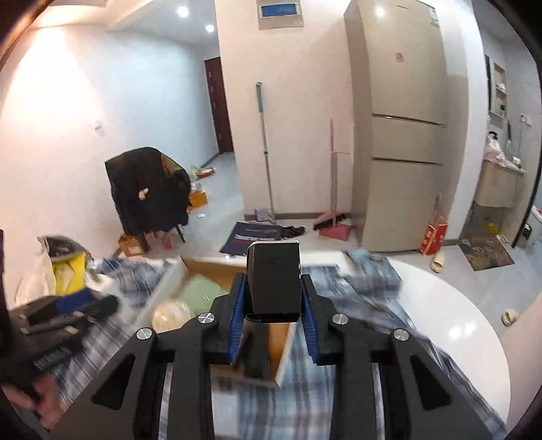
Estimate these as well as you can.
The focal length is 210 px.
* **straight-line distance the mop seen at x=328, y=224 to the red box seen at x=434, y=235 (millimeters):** 861
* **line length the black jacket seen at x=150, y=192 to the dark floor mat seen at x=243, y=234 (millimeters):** 830
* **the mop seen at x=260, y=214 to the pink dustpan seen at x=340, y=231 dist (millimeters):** 717
